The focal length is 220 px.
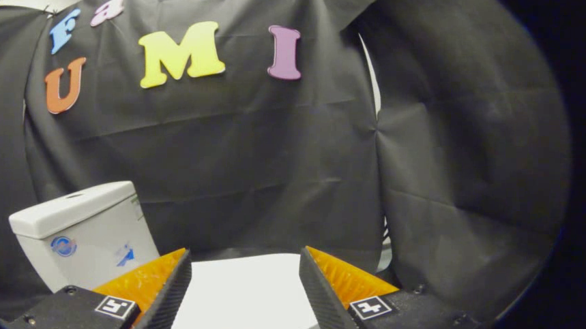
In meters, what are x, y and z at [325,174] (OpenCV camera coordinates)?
(0.159, 0.055, 1.049)

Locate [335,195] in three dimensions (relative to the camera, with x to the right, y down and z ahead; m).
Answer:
(0.214, 0.169, 1.053)

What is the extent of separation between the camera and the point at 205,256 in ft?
3.45

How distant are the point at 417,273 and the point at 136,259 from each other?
0.91m

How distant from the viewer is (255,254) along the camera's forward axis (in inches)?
43.18

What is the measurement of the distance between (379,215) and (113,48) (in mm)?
1657

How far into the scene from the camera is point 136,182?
34.04 inches

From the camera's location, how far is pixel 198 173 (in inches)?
37.17

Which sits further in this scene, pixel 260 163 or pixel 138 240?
pixel 260 163

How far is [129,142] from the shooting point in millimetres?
812

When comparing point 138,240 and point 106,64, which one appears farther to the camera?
point 106,64

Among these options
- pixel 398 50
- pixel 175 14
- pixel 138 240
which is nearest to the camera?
pixel 138 240

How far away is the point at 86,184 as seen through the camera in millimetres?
764

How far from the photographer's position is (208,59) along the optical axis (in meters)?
0.82

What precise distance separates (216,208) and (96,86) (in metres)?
0.97

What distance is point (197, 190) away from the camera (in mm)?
960

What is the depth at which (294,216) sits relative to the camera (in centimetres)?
108.8

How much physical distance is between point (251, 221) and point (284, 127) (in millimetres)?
556

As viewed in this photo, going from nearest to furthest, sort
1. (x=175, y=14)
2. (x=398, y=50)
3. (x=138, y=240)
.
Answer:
(x=138, y=240)
(x=398, y=50)
(x=175, y=14)

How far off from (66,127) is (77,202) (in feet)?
3.14

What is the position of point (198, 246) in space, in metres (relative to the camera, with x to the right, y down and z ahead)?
(-0.488, 0.517, 1.028)

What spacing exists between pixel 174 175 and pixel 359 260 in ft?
3.52

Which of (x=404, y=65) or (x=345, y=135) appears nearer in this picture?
(x=404, y=65)
